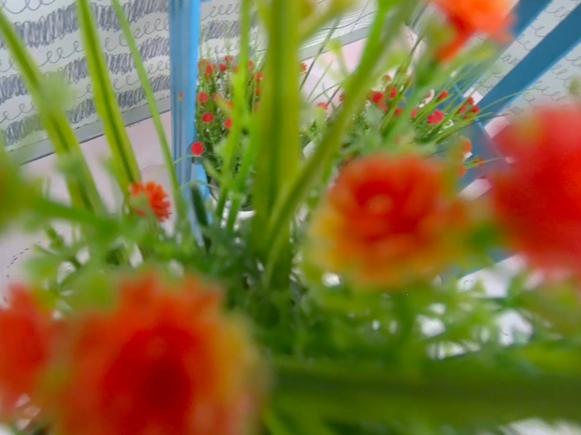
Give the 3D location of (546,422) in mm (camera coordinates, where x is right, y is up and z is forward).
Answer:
(30, -23, 45)

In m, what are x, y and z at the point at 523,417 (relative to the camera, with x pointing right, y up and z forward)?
(0.027, -0.023, 0.045)

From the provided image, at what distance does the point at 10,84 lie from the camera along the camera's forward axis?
0.976ft

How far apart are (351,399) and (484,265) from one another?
2.6 cm

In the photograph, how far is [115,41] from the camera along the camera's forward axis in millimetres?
337

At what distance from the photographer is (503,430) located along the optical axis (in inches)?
1.87

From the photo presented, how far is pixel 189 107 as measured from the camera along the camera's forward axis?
19.5cm

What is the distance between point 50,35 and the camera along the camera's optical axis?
0.951 ft

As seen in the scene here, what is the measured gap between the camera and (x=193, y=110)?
20.0 cm

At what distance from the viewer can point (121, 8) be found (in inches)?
12.16

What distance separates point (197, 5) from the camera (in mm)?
144

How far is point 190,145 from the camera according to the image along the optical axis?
0.728ft

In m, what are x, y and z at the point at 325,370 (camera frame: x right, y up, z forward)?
(0.005, -0.021, 0.050)
